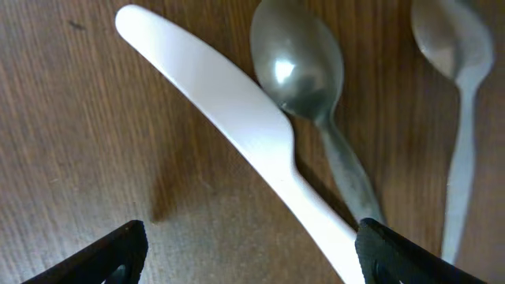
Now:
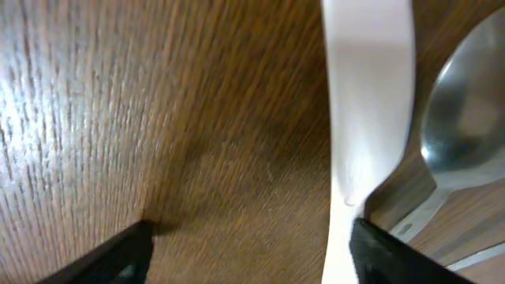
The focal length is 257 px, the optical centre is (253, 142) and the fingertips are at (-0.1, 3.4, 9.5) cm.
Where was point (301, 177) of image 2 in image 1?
[233, 178]
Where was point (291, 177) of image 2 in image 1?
[225, 181]
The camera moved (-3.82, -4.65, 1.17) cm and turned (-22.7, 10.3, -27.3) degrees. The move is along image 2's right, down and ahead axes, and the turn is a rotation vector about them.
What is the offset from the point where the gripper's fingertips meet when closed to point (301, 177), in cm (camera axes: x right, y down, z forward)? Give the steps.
In image 1: (233, 178)
Lens distortion: small
Without the rotation = (233, 178) rotated by (22.7, -10.3, 27.3) degrees = (195, 52)
Disparity in y = 52 - 177 = -125 px
Pixels from centre = 52 - 142 = -90 px
Depth = (focal length · move down - pixels from centre · move ahead) / disparity = (257 · (-4.65) - (-90) · 1.17) / (-125) = (-1195.05 - (-105.3)) / (-125) = -1089.75 / (-125) = 8.7 cm
Right of the camera = (x - centre x) · depth / focal length = (301 - 253) · 8.7 / 257 = 1.6 cm
Down from the camera = (y - centre y) · depth / focal length = (177 - 142) · 8.7 / 257 = 1.2 cm
From the fingertips = (right, down, depth) - fingertips = (1.6, 1.2, 8.7) - (-0.1, 3.4, 9.5) = (1.7, -2.2, -0.8) cm
Would the fingertips close on that exact spot? no
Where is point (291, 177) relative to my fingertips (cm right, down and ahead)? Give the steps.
In image 1: (225, 181)
Lens distortion: small
Without the rotation = (225, 181) rotated by (22.7, -10.3, 27.3) degrees = (185, 50)
Disparity in y = 50 - 177 = -127 px
Pixels from centre = 50 - 142 = -92 px
Depth = (focal length · move down - pixels from centre · move ahead) / disparity = (257 · (-4.65) - (-92) · 1.17) / (-127) = (-1195.05 - (-107.64)) / (-127) = -1087.41 / (-127) = 8.6 cm
Right of the camera = (x - centre x) · depth / focal length = (291 - 253) · 8.6 / 257 = 1.3 cm
Down from the camera = (y - centre y) · depth / focal length = (177 - 142) · 8.6 / 257 = 1.2 cm
From the fingertips = (right, down, depth) - fingertips = (1.3, 1.2, 8.6) - (-0.1, 3.4, 9.5) = (1.4, -2.2, -0.9) cm
Would the fingertips close on that exact spot? no
